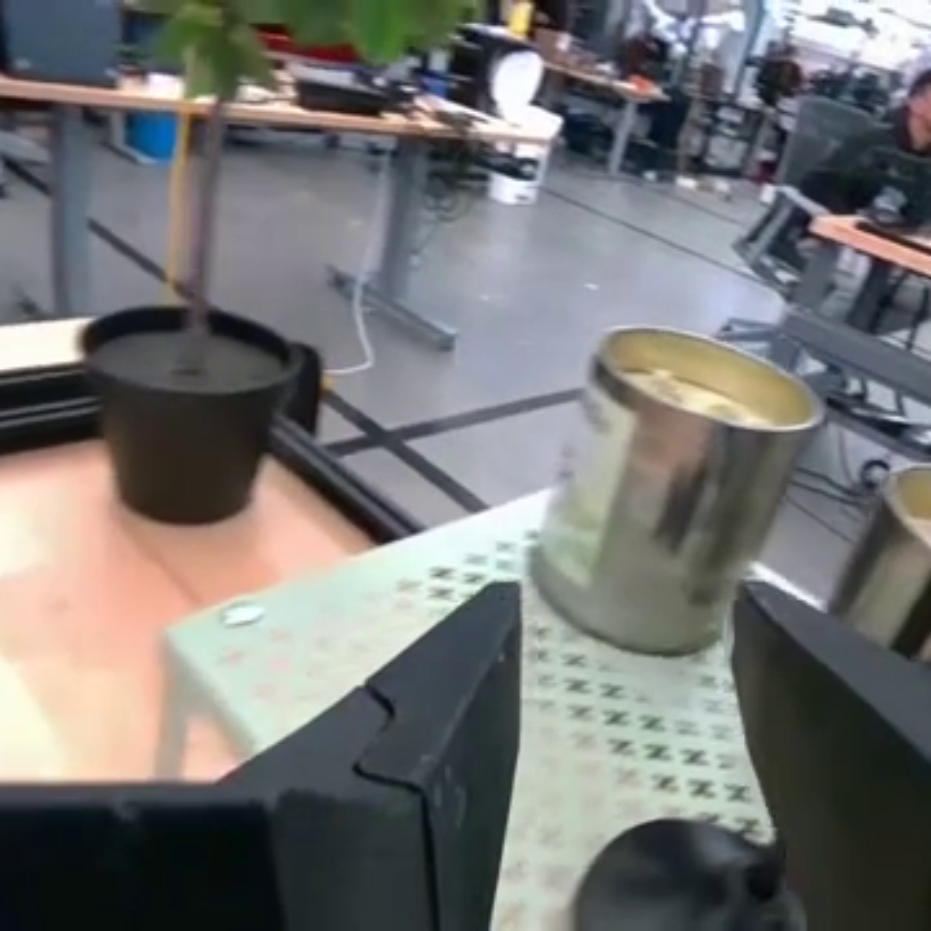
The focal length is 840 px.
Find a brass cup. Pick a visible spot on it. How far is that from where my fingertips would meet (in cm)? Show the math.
Where the fingertips would meet: at (622, 616), depth ≈ 10.9 cm
Brass cup: at (673, 518), depth ≈ 25.3 cm
Ahead = object depth - fingertip depth = 25.3 - 10.9 = 14.4 cm
Right of the fingertips ≈ 2.9 cm
Down from the fingertips ≈ -0.5 cm
Straight-line distance = √(ahead² + right² + down²) = √(14.4² + 2.9² + (-0.5)²) = 14.7 cm
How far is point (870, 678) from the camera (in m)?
0.076
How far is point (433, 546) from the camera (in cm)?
29.5
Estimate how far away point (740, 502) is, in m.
0.253
